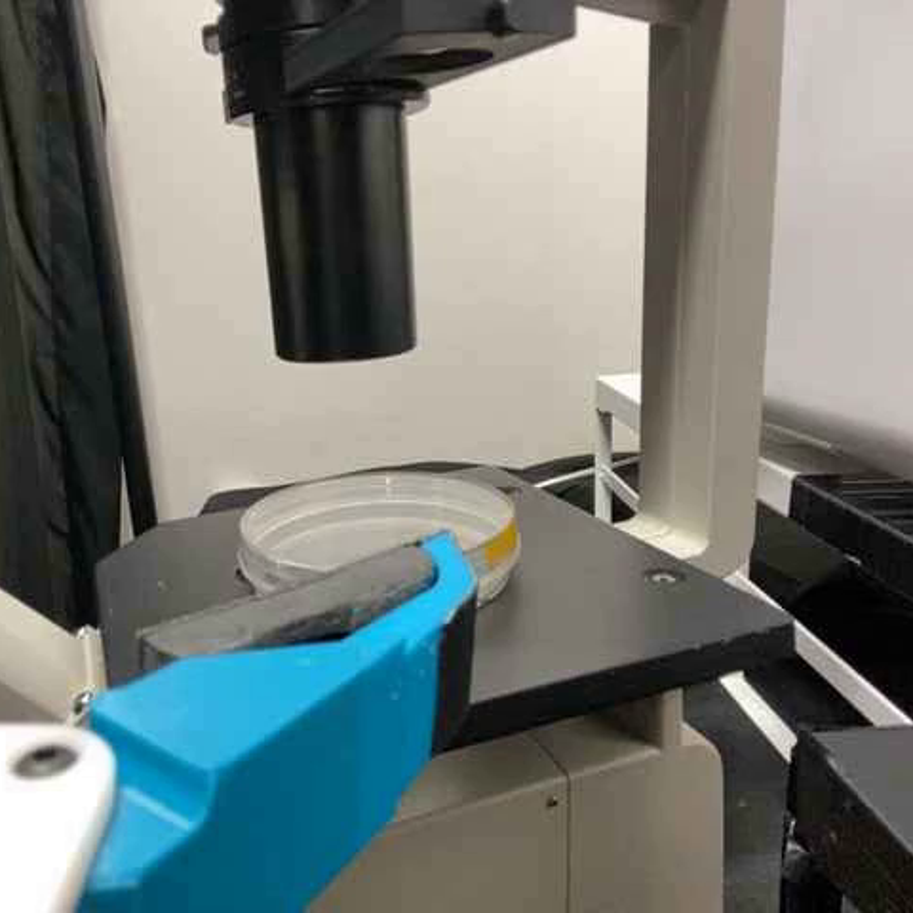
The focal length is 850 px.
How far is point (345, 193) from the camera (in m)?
0.227
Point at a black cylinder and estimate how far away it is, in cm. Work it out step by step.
Position in the image: (333, 170)
Edges: (328, 104), (344, 358)
Span in pixels = sqrt((344 - 328)^2 + (358 - 104)^2) = 255 px
Real span ≈ 6.6 cm
Depth = focal length * real span / span in pixels = 850 * 6.6 / 255 = 22.0 cm
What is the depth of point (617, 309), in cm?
91.8
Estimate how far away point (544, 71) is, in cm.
87.3
